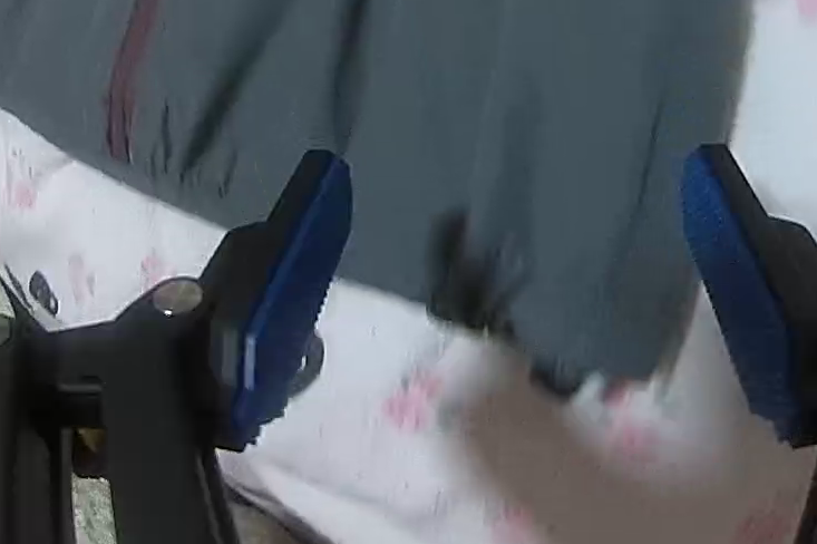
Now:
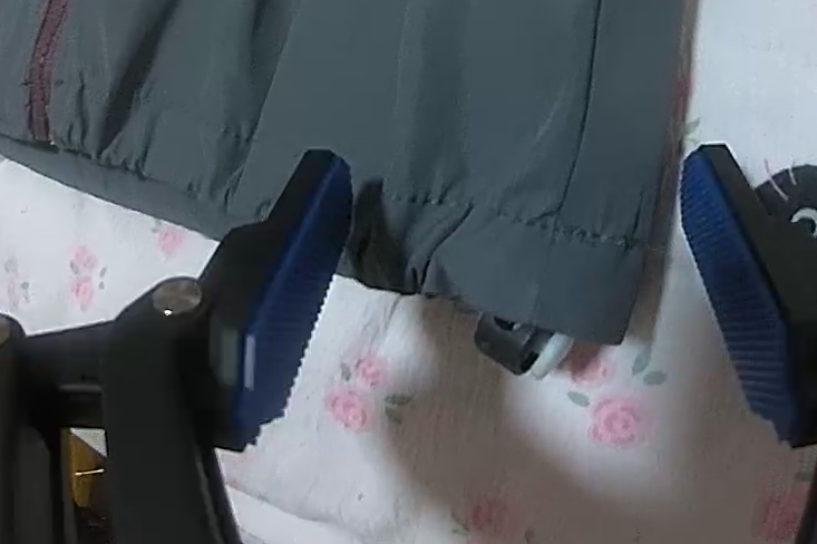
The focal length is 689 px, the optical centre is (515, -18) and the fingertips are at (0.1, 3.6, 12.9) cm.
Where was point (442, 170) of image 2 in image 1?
[513, 235]
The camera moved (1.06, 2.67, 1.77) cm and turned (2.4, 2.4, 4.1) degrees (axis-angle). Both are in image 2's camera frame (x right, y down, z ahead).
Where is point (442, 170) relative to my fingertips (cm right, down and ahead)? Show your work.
Match in image 1: (513, 235)
Lens distortion: too large to triangulate
Depth ~ 12.3 cm
Right of the camera = (x - centre x) * depth / focal length = (442 - 515) * 12.3 / 689 = -1.3 cm
Down from the camera = (y - centre y) * depth / focal length = (170 - (-18)) * 12.3 / 689 = 3.4 cm
From the fingertips = (right, down, depth) - fingertips = (-1.3, 3.4, 12.3) - (0.1, 3.6, 12.9) = (-1.4, -0.2, -0.6) cm
Would closing now pinch that exact spot? yes
